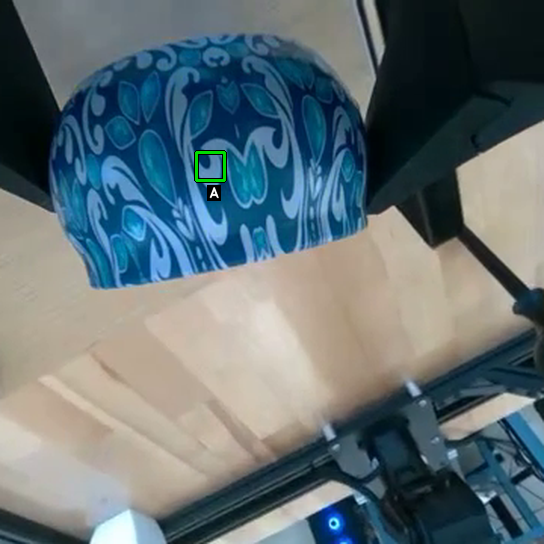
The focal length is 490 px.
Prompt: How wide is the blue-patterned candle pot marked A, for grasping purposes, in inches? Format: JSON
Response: {"answer_in": 1.4}

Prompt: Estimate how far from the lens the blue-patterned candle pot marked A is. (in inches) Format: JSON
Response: {"answer_in": 3.0}

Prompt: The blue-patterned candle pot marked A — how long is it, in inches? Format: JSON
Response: {"answer_in": 2.3}

